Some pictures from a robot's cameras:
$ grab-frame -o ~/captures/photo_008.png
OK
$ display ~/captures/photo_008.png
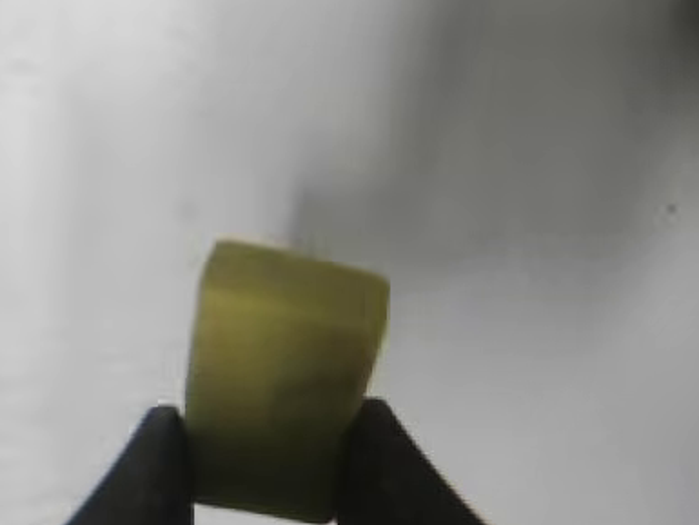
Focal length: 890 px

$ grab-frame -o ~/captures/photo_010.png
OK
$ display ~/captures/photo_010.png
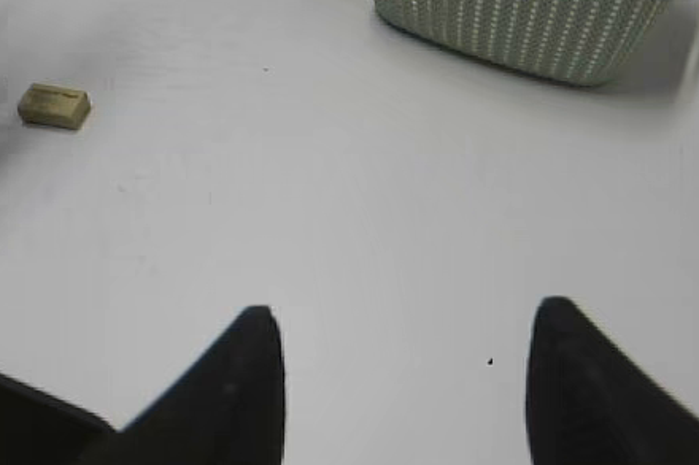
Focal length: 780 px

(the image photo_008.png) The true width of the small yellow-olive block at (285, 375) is 2.1 cm.
